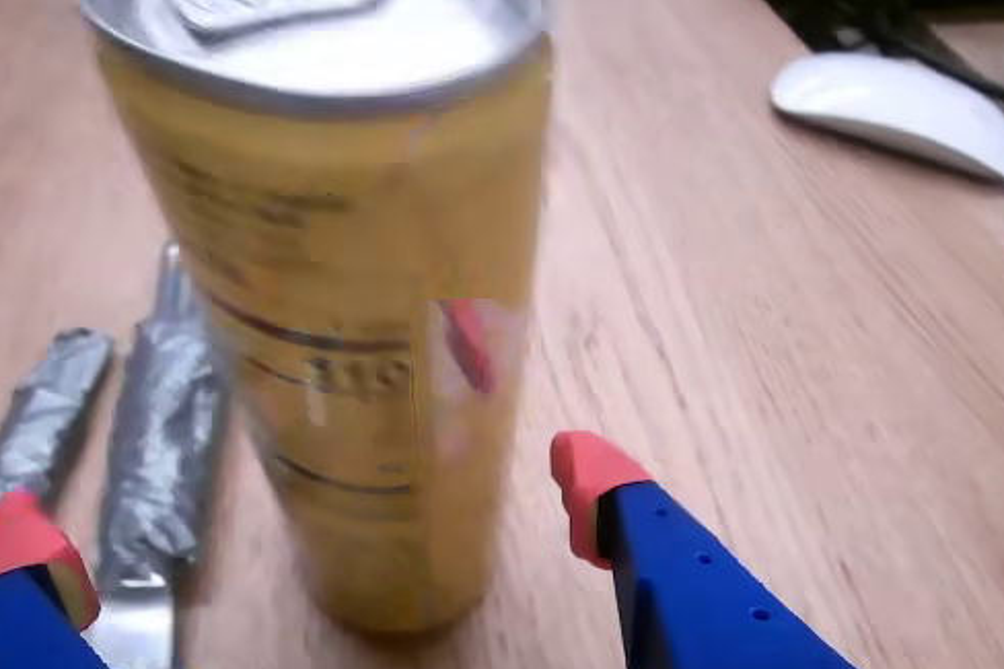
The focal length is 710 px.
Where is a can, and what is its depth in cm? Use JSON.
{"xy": [346, 258], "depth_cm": 9.9}
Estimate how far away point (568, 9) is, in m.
0.398
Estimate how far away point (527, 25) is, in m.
0.093
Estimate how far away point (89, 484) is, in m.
0.226
